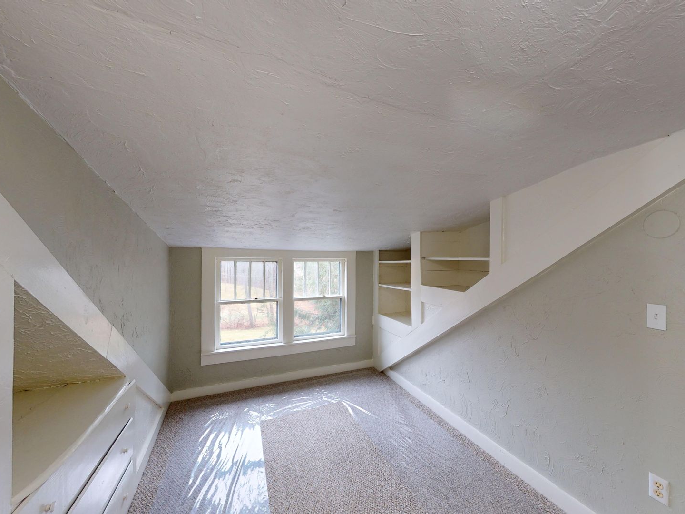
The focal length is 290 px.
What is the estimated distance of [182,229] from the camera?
244 cm

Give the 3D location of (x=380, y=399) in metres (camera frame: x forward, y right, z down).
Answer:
(2.88, 0.42, 1.42)

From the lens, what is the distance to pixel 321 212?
6.75 ft

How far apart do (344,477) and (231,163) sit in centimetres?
196

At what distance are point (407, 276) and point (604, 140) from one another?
2.94m

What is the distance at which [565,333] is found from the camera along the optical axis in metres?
1.45

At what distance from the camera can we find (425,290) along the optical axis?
8.73ft

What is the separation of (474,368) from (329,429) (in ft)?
4.19

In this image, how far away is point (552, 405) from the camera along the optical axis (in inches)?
60.0

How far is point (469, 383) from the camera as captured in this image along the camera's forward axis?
7.06ft

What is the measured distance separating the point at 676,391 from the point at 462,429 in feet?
4.91

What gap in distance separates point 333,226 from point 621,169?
1.86 meters

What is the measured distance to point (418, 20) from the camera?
0.65 metres

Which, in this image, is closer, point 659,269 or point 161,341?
point 659,269

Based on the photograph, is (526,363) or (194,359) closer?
(526,363)

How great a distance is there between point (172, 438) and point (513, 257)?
9.26 feet

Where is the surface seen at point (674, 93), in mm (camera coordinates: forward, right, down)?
(776, 1055, -515)

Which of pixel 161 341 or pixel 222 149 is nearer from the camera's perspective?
pixel 222 149

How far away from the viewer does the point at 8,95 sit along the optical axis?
2.92 ft

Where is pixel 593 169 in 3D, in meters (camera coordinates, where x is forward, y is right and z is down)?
(1.28, 1.26, -0.44)

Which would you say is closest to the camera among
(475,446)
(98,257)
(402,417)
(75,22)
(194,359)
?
(75,22)

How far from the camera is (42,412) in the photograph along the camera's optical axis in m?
1.39

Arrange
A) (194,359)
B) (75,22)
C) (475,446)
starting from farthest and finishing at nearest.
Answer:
(194,359), (475,446), (75,22)
